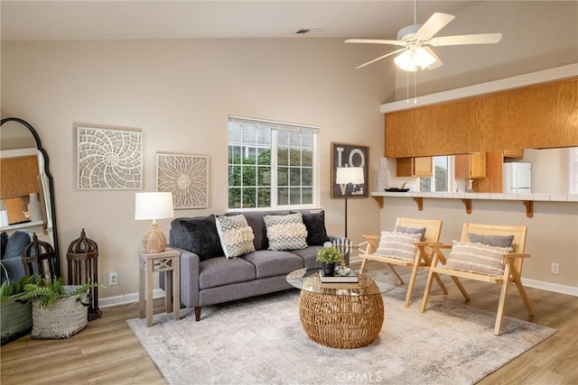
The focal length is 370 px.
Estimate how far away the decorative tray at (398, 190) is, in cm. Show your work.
Opposite edges: (384, 189), (409, 190)
Actual size: about 38.9 cm
Size in the image = sqrt((409 - 384)^2 + (190 - 189)^2) = 25 px
Distance from the camera = focal length * actual size / size in the image = 370 * 38.9 / 25 = 575.7 cm
